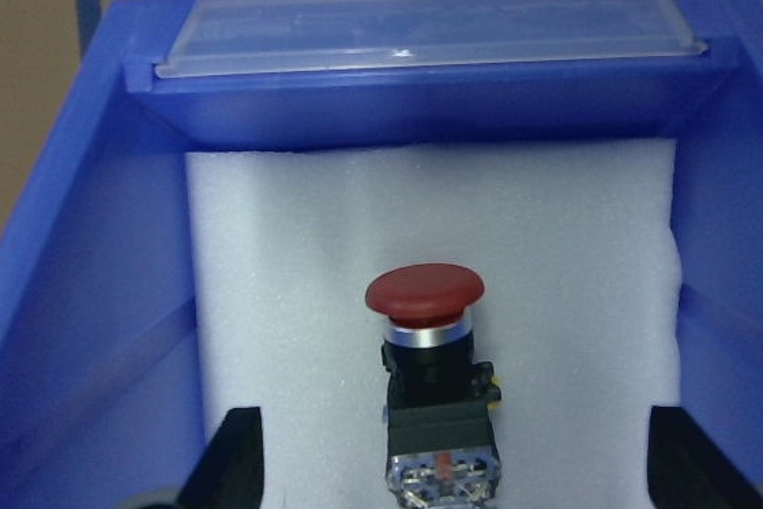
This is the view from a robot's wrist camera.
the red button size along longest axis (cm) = 3.7
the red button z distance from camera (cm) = 19.9
